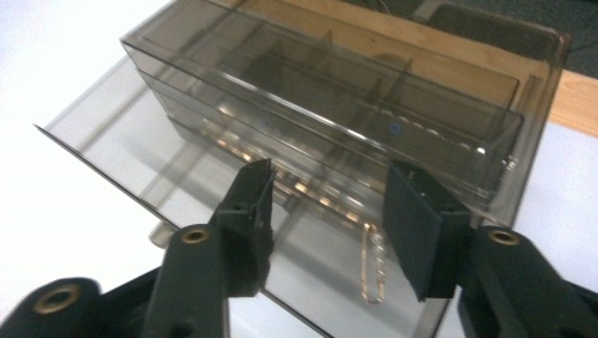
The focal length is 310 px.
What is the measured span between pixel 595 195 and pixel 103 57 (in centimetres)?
48.5

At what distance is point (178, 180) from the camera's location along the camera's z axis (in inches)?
10.26

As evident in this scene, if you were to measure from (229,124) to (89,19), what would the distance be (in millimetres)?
328

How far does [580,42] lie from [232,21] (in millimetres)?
1471

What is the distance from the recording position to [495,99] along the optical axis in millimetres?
209

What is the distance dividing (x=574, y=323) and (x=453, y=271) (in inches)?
1.16

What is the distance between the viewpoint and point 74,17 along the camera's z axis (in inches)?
15.36

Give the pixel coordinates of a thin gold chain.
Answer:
[374, 272]

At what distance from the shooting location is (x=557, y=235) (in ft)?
0.709

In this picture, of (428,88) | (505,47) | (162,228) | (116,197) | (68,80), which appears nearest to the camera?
(162,228)

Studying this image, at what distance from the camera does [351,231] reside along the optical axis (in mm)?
220

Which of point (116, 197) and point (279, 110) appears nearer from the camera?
point (279, 110)

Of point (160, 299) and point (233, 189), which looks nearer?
point (160, 299)

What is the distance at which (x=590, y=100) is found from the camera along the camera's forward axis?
0.286 m

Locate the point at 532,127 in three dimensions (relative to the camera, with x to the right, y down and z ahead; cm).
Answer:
(10.8, -1.9, 14.0)

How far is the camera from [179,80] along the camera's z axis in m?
0.193

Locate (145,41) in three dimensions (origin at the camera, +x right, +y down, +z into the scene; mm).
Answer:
(-97, -81, 193)

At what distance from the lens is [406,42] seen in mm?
228
